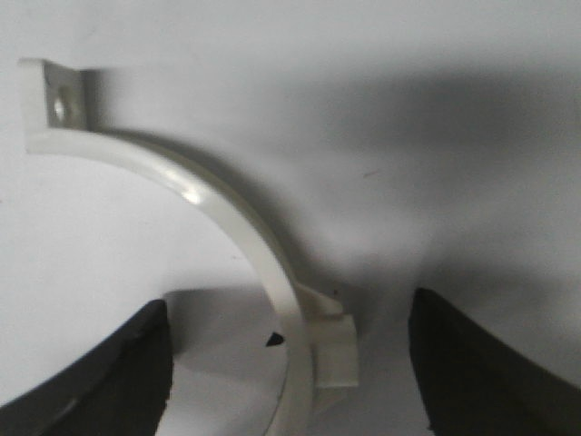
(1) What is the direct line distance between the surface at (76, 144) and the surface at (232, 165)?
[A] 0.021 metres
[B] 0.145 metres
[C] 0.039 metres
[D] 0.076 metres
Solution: C
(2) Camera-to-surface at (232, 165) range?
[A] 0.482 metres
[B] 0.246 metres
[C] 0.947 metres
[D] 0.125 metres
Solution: D
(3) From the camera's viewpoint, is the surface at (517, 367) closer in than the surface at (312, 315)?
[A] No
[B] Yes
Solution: B
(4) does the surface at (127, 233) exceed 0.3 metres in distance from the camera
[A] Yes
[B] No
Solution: B
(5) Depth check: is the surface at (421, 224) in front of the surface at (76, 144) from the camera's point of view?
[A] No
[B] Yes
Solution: A
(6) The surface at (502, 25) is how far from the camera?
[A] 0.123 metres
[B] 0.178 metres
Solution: A
